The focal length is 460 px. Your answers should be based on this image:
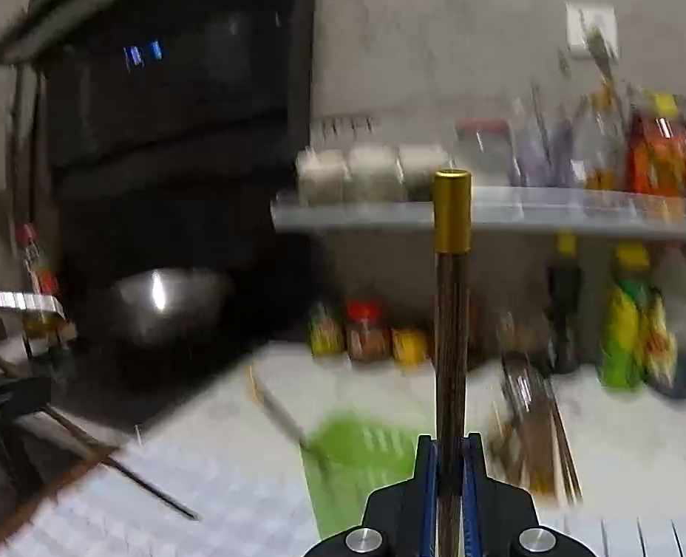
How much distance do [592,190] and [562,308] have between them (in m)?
0.207

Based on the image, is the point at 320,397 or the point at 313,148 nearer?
the point at 320,397

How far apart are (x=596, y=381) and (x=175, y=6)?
3.866 ft

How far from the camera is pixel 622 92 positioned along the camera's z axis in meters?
0.586

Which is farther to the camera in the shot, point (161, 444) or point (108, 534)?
point (161, 444)

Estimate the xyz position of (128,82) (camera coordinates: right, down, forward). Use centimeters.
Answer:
(-55.0, -48.7, 96.5)

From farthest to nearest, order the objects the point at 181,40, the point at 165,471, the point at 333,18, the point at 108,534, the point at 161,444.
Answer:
the point at 181,40
the point at 333,18
the point at 161,444
the point at 165,471
the point at 108,534

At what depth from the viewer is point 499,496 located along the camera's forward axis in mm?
84

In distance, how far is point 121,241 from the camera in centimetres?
108.9

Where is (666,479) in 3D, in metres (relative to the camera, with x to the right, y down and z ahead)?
(0.374, 0.234, 0.398)

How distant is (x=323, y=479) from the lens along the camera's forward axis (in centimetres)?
32.7

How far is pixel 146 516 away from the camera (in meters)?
0.442

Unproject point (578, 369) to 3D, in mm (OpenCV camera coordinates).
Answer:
(412, 157, 715)

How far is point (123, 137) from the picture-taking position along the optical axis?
39.52 inches

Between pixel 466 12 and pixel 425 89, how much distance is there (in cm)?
16.8

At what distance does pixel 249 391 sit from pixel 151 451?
22.8 cm

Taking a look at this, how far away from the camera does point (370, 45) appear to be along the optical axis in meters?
0.786

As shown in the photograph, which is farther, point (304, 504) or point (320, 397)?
point (320, 397)

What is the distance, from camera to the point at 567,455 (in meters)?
0.485

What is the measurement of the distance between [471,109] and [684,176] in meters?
0.374

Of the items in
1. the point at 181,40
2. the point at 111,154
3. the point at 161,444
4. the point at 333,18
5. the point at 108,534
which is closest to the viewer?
the point at 108,534

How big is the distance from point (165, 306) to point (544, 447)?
0.818m

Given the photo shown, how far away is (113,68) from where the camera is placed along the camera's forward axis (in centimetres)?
97.9
